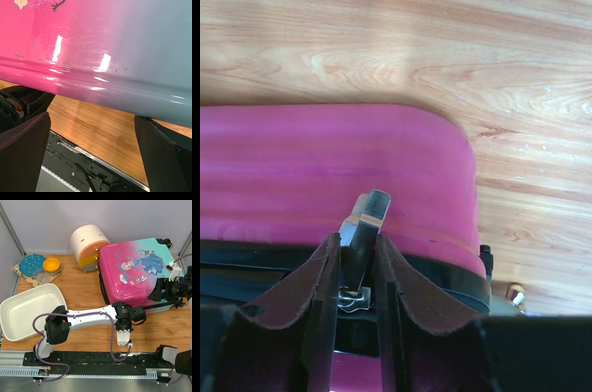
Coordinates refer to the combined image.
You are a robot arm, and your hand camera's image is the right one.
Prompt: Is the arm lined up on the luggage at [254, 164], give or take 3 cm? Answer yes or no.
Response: No.

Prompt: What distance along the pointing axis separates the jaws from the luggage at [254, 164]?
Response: 55 mm.

